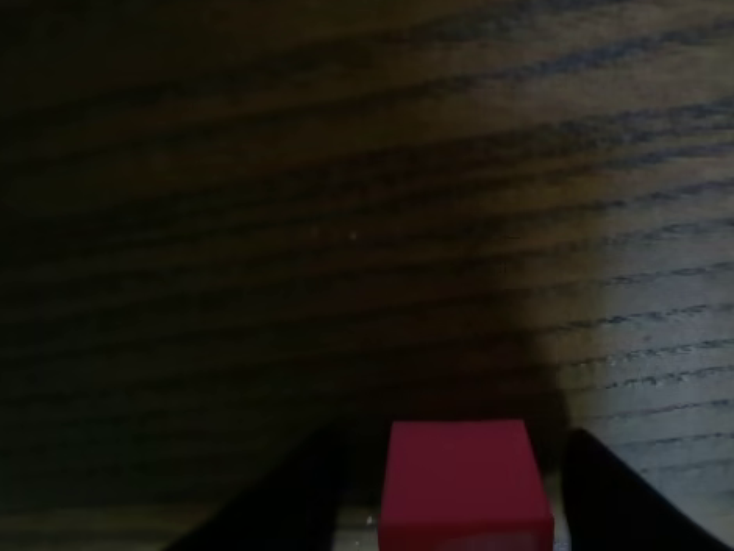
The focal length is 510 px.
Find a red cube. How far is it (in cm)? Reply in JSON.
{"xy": [464, 498], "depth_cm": 7.6}
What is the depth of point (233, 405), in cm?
9.8
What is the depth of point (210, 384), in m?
0.097
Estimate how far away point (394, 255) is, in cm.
9.2
